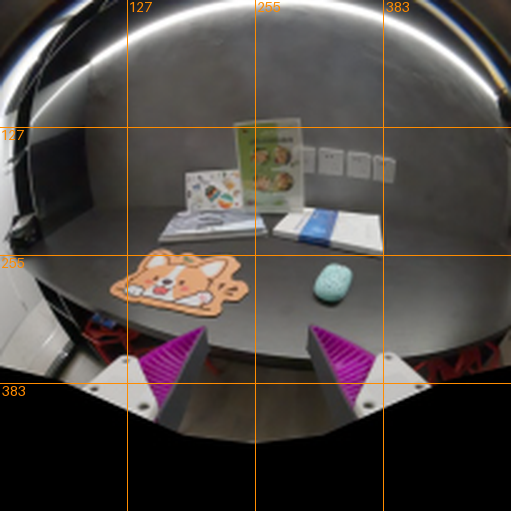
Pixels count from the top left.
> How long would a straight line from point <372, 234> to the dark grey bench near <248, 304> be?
~40.8 centimetres.
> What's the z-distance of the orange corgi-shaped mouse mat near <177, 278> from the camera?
~42.1 centimetres.
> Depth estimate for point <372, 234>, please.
~55.1 centimetres.
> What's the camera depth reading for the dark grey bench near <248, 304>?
~36.9 centimetres.
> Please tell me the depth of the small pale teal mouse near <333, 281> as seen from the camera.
~36.6 centimetres.
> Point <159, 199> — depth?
~87.2 centimetres.
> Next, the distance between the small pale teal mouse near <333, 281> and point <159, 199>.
~80.9 centimetres.
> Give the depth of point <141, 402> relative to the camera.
~6.4 centimetres.
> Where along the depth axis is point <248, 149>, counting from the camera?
~64.0 centimetres.
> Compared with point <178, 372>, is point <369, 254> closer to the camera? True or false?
False.
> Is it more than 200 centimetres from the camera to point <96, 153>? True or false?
False.
